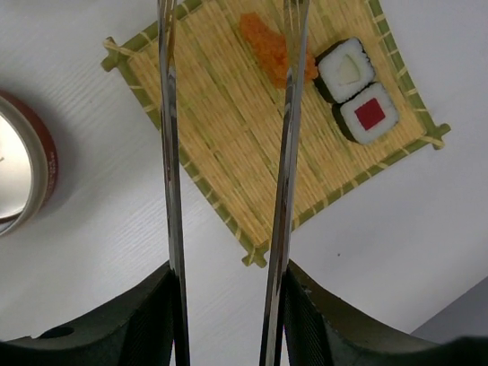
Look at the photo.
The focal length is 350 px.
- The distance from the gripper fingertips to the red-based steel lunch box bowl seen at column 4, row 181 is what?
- approximately 9.1 inches
